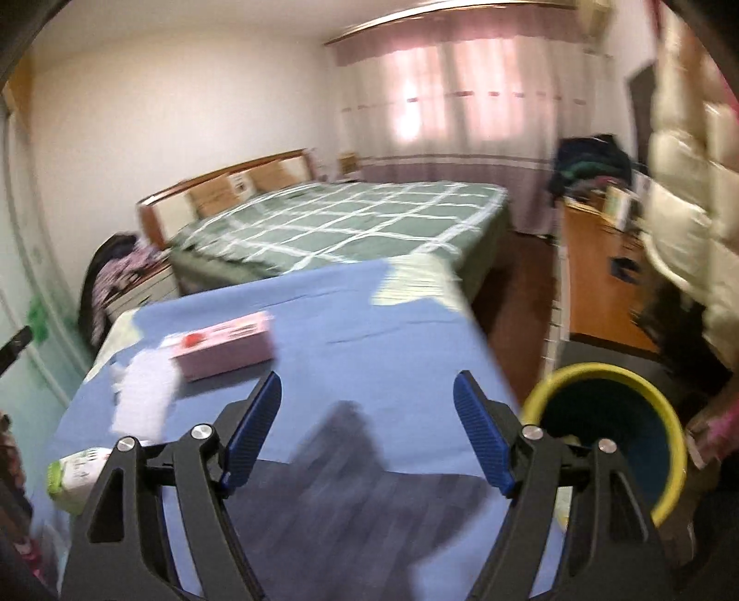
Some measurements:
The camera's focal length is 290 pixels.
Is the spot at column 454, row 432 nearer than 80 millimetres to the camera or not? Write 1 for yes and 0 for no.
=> 0
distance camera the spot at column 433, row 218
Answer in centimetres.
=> 126.8 centimetres
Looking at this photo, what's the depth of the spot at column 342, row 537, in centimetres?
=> 13.8 centimetres
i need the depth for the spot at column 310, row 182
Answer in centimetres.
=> 276.1 centimetres
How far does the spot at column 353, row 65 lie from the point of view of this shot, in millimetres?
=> 2524 millimetres
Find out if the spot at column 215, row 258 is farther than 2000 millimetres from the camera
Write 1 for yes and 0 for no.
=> 0
